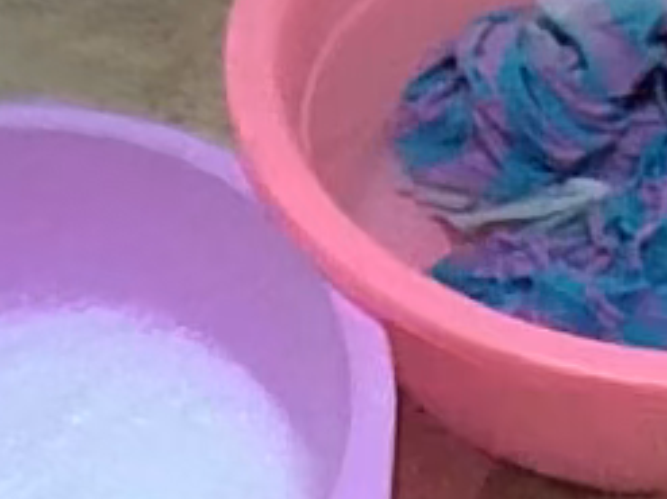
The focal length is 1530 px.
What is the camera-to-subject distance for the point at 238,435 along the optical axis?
0.82m

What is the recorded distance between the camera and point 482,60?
0.92 meters

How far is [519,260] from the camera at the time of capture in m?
0.88

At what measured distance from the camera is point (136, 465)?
81.9cm

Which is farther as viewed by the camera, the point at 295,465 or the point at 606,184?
the point at 606,184

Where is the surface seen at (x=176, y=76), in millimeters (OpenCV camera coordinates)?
(-104, -116, 1044)

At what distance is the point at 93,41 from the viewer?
1.07 meters

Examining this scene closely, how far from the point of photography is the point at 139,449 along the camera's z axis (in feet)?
2.70

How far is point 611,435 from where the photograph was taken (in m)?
0.84

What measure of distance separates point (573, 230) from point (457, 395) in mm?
126

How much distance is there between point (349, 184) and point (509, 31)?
13.5cm

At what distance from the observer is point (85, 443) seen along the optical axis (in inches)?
32.44

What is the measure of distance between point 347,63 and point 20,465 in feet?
1.16

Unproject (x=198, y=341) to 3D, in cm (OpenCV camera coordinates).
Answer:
(-7.4, 5.1, 85.2)

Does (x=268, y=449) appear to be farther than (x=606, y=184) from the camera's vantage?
No

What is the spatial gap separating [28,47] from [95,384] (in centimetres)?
32.3

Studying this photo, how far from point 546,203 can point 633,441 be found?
0.16m

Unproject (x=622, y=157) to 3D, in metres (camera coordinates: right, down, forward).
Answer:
(0.176, -0.056, 0.922)

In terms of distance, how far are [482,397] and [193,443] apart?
0.525 ft

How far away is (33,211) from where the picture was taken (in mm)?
845
